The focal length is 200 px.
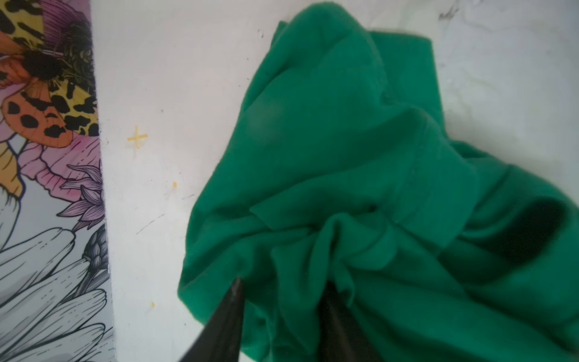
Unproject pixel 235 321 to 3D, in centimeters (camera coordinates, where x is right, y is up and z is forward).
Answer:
(-1.5, -4.4, 6.5)

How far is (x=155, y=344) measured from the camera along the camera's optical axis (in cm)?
19.9

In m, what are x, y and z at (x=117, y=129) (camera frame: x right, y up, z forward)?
(-0.151, 0.039, 0.185)

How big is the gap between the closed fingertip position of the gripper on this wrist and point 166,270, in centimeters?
14.3

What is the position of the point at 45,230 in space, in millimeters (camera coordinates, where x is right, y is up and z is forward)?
(-239, -52, 204)

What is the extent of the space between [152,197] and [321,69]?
0.17 meters

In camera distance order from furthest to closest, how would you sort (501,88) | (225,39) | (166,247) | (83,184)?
(83,184) > (166,247) > (225,39) > (501,88)

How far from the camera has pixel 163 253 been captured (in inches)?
7.25

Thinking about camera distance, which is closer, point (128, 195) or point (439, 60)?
point (439, 60)

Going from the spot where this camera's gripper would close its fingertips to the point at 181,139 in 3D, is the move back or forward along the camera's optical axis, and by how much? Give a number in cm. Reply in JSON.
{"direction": "forward", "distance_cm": 7.2}

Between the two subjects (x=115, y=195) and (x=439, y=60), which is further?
(x=115, y=195)

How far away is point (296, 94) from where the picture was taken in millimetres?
104

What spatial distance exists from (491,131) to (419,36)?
6.2cm

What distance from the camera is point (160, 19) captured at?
0.528 ft

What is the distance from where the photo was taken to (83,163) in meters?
0.23

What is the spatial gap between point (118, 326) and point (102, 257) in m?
0.09

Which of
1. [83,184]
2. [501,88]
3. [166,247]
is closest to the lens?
[501,88]

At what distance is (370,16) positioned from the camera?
11.9 cm

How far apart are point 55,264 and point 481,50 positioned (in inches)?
15.26

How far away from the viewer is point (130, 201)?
7.45 inches

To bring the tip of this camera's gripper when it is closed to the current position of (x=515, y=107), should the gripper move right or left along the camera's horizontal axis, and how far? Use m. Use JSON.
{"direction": "right", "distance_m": 0.121}

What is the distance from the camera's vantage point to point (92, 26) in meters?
0.18

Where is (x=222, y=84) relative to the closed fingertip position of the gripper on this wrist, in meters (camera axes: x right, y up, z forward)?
(-0.044, 0.114, 0.057)

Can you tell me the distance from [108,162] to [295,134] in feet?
0.64

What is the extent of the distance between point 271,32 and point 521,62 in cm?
13.8

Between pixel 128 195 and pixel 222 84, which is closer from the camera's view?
pixel 222 84

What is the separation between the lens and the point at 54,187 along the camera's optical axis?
20.9 cm
